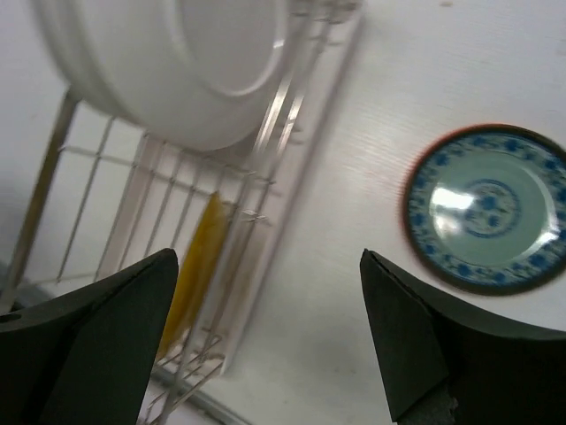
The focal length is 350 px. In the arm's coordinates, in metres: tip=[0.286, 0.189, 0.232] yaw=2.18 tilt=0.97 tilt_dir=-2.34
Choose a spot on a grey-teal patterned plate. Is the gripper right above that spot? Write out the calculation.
Grey-teal patterned plate: at (485, 208)
Spot straight below the gripper: (336, 246)
Offset right in the picture ~ 0.138 m
Offset up in the picture ~ 0.035 m
Picture right, in the arm's axes = (cos(yaw), sin(yaw)) = (cos(2.18), sin(2.18)) = (-0.572, 0.820)
Picture up, in the arm's axes = (-sin(yaw), cos(yaw)) = (-0.820, -0.572)
Move = offset right * picture right + offset up * picture up = 0.138 * (-0.572, 0.820) + 0.035 * (-0.820, -0.572) = (-0.108, 0.093) m
Target = tip + move = (0.286, 0.189) + (-0.108, 0.093) = (0.178, 0.282) m
Length of the move = sqrt((-0.108)**2 + 0.093**2) = 0.143 m
Lined up (within 0.02 m)? 0.143 >= 0.02, so no
